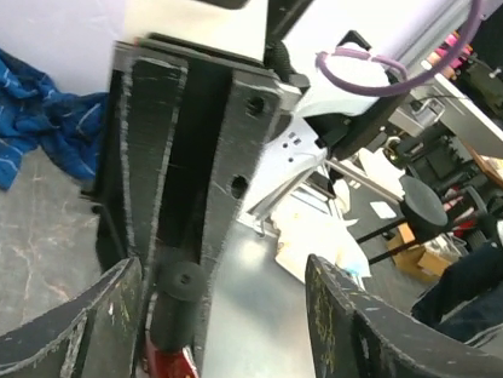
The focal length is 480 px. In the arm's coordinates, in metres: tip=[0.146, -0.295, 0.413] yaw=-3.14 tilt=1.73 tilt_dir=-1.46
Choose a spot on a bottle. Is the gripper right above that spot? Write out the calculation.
Bottle: at (171, 362)
Going straight down, the gripper lands at: (214, 274)
Error right in the picture ≈ 0.005 m (measured parallel to the ground, though from here the point appears left of the landing spot)
Error up in the picture ≈ -0.013 m
Picture right, in the arm's axes = (cos(yaw), sin(yaw)) = (cos(-3.14), sin(-3.14)) = (-1.000, -0.002)
Picture up, in the arm's axes = (-sin(yaw), cos(yaw)) = (0.002, -1.000)
Move = error right · picture right + error up · picture up = 0.005 · (-1.000, -0.002) + (-0.013) · (0.002, -1.000) = (-0.005, 0.013) m
New position = tip + move = (0.146, -0.295) + (-0.005, 0.013) = (0.141, -0.282) m
Length of the move = √((-0.005)² + 0.013²) = 0.014 m
Lined up (within 0.02 m)? 0.014 < 0.02, so yes
